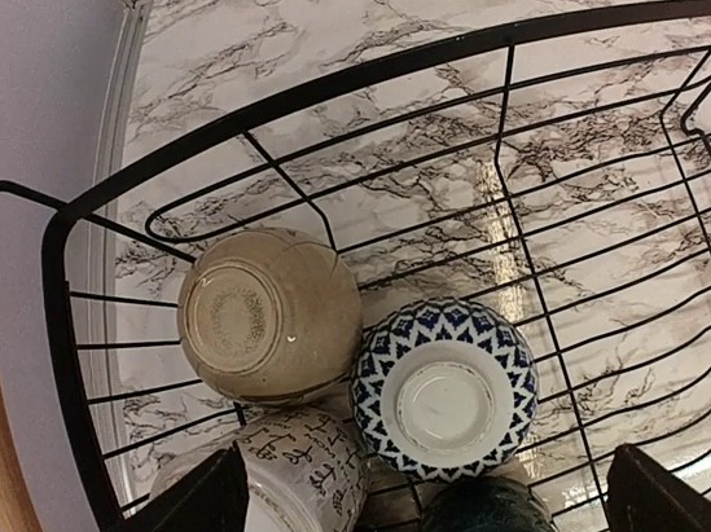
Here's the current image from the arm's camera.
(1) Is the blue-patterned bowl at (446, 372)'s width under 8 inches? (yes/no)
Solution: yes
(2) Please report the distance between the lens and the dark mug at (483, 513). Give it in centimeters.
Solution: It's roughly 19.4 centimeters from the lens.
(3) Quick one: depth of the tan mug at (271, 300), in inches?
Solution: About 8.3 inches.
